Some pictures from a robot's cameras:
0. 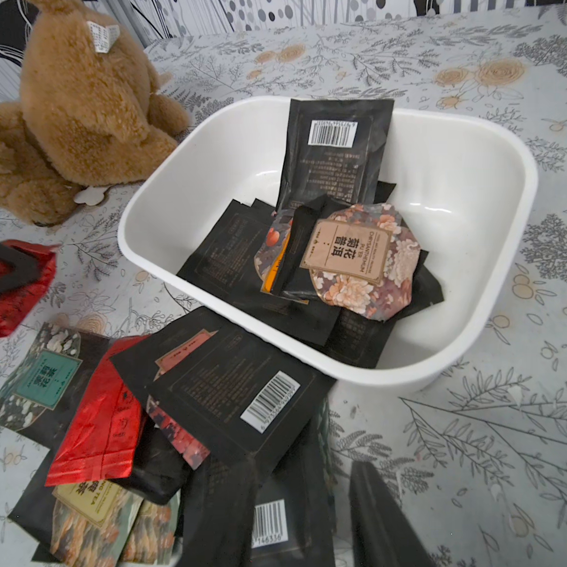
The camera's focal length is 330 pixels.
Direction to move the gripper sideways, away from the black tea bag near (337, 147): left.
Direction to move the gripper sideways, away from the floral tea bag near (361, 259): left.
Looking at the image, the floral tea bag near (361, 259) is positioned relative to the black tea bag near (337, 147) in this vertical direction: down.
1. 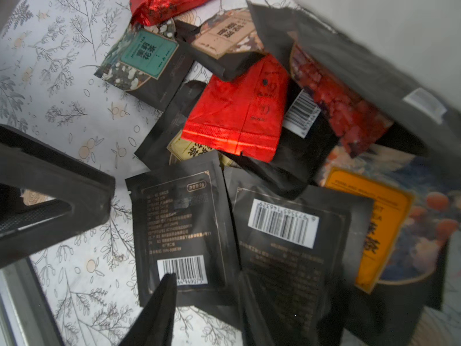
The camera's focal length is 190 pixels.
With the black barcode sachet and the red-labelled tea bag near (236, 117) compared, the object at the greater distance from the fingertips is the red-labelled tea bag.
